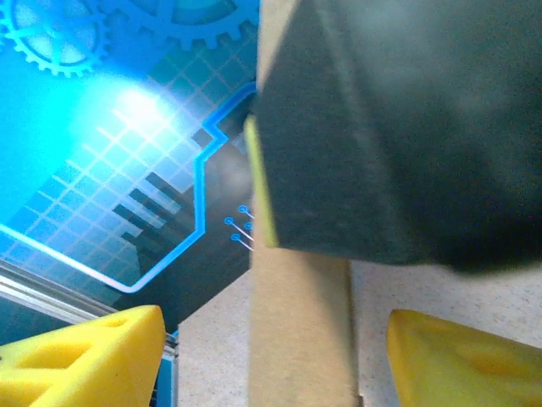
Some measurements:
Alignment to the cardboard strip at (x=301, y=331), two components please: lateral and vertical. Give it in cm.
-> 0.7 centimeters to the right, 0.3 centimeters down
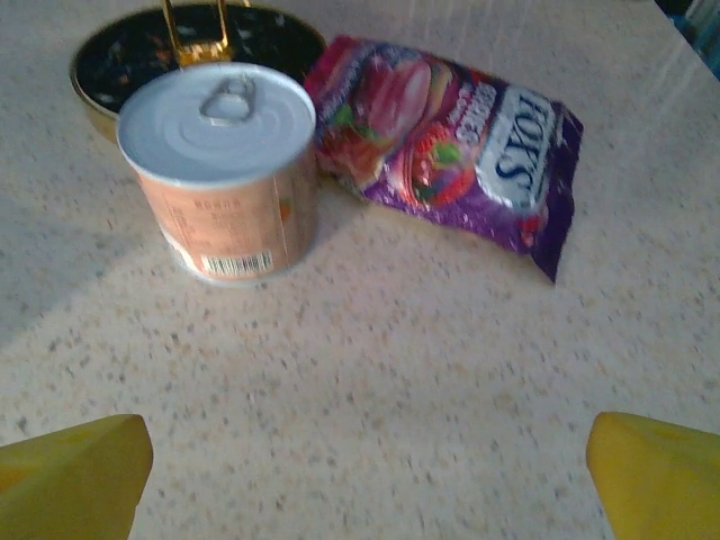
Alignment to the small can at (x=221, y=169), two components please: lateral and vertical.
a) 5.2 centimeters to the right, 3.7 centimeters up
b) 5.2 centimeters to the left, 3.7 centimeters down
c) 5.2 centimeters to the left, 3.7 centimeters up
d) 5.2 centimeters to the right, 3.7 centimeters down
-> c
